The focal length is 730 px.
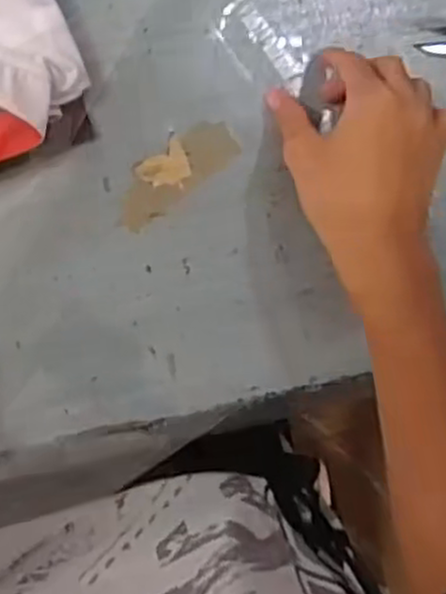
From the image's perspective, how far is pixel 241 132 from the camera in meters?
0.46

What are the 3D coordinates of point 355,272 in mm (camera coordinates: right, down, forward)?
(68, -15, 410)

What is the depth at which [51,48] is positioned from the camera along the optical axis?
42.4 cm

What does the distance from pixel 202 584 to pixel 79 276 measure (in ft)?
0.58

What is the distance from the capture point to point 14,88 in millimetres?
408

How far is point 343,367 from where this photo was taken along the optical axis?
0.47 metres

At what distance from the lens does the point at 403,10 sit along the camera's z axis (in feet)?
1.62

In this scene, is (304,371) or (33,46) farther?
(304,371)

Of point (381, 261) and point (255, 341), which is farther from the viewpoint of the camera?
point (255, 341)

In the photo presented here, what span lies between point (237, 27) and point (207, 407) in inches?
9.49

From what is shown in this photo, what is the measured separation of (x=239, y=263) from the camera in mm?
459

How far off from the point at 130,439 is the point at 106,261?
10.2 centimetres

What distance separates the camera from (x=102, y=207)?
446 mm

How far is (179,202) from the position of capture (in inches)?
17.86

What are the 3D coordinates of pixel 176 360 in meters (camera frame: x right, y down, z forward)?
(-0.029, 0.036, 0.449)

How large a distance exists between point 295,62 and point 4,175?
0.20m

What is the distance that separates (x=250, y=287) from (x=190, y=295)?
3.7 centimetres

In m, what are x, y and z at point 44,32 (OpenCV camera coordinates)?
(-0.109, -0.162, 0.423)

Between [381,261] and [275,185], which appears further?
[275,185]

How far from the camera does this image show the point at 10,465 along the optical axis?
428 mm
